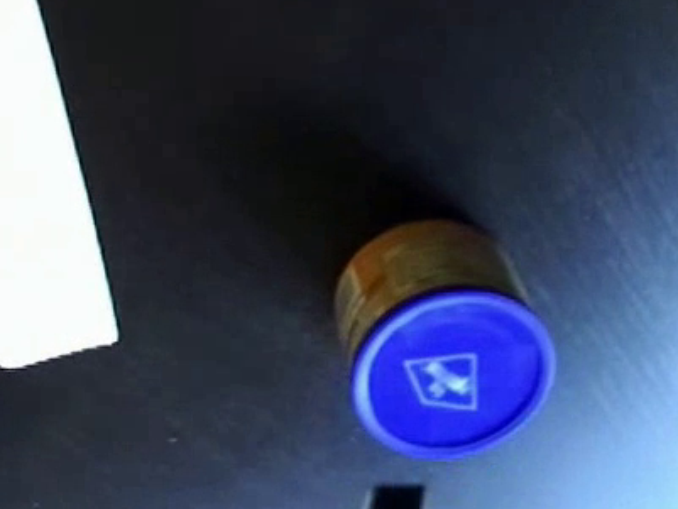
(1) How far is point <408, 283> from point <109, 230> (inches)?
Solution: around 5.0 in
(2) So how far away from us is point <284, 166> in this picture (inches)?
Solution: around 21.1 in
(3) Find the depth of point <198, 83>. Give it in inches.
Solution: around 20.1 in
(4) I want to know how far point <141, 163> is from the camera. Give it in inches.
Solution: around 20.6 in
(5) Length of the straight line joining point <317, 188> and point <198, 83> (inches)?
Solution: around 2.6 in
